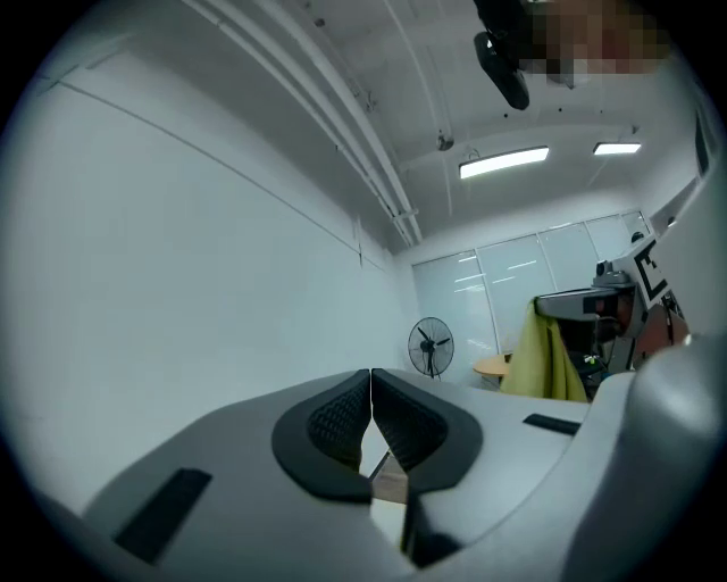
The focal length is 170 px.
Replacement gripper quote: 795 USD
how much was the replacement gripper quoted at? 795 USD
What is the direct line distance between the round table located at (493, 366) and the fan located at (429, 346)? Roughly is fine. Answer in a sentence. Measured point to point, the round table located at (493, 366) and the fan located at (429, 346) are 0.8 m apart.
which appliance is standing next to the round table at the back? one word Fan
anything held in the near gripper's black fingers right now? No, the fingertips are closed together with nothing visible between them.
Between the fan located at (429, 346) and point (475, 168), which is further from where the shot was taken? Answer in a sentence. Comparing point (475, 168) with the fan located at (429, 346), the object at greater depth is the fan located at (429, 346).
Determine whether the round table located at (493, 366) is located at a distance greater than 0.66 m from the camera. yes
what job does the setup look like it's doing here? probably handling a cloth
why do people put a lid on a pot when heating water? It traps heat and steam so the water boils faster.
